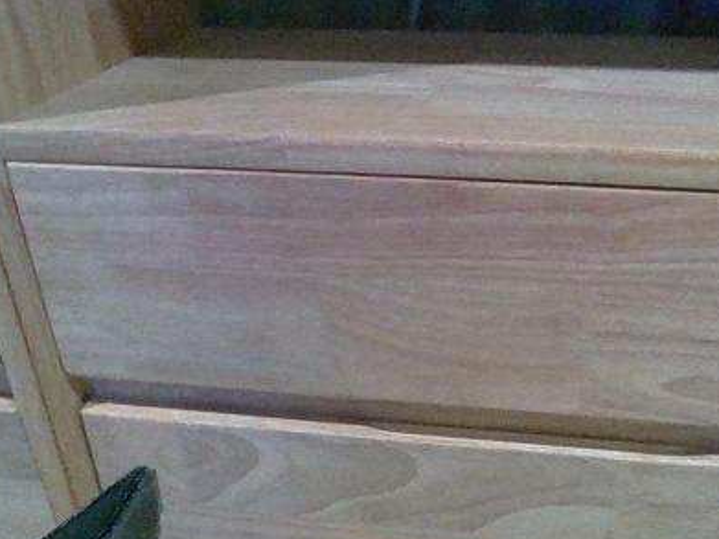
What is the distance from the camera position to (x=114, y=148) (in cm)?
35.9

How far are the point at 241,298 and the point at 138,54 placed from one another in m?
0.224

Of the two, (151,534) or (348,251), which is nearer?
(151,534)

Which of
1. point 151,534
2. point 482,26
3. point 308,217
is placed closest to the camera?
point 151,534

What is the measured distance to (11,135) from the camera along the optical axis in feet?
1.199

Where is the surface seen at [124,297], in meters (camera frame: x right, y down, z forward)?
(-0.125, 0.015, 0.397)

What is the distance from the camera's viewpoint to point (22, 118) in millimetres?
376

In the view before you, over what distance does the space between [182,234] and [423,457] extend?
0.183 metres

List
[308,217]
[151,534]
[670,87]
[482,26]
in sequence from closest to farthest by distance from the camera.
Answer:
[151,534], [308,217], [670,87], [482,26]

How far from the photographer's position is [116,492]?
0.090 metres

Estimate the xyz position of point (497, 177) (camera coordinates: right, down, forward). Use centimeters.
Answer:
(6.2, -4.1, 33.2)

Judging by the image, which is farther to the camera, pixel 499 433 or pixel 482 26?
pixel 482 26

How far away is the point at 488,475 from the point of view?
0.416 metres

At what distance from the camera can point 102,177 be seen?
366mm

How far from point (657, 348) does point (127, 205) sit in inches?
10.72

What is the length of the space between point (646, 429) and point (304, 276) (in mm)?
202

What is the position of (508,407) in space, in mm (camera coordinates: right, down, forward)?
(81, 75, 390)

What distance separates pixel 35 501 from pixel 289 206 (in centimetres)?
29.3

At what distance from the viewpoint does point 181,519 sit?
47.4 cm

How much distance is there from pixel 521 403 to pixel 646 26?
0.441 meters

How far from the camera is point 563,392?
379 millimetres

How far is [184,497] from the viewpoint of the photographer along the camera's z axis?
0.463 meters

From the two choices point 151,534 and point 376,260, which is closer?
point 151,534
